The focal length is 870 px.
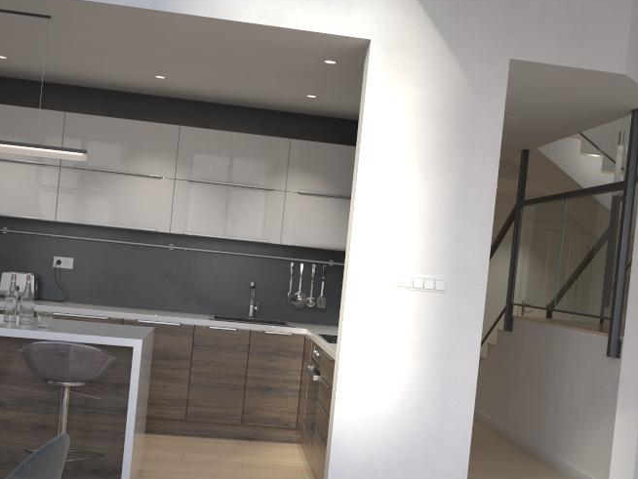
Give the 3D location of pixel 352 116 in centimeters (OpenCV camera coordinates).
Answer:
(26, -95, 680)

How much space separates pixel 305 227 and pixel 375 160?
2107 millimetres

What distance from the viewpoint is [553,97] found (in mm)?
5409

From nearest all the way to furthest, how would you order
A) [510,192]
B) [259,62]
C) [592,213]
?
1. [259,62]
2. [592,213]
3. [510,192]

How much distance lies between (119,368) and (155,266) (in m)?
2.26

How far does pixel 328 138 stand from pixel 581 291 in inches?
90.7

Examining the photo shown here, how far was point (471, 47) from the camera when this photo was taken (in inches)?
181

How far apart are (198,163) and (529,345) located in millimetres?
3033

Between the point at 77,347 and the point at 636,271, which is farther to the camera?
the point at 636,271

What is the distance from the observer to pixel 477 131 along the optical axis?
15.1 feet

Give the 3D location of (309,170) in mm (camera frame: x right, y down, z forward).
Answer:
(-69, -521, 6581)

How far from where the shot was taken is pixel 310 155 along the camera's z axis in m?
6.58

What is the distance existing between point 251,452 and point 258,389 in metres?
0.52

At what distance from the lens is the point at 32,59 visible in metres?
5.94

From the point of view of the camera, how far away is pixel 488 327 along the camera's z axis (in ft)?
26.4

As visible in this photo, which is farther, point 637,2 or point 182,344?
point 182,344

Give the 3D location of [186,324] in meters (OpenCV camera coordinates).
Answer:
(-0.94, 0.61, 6.17)

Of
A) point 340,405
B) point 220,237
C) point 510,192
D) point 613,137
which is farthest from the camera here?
point 510,192

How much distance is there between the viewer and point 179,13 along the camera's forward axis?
4430 millimetres

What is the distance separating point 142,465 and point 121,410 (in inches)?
31.9

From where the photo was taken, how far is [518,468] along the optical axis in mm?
6112

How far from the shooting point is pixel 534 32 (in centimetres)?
464

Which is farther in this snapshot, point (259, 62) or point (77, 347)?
point (259, 62)
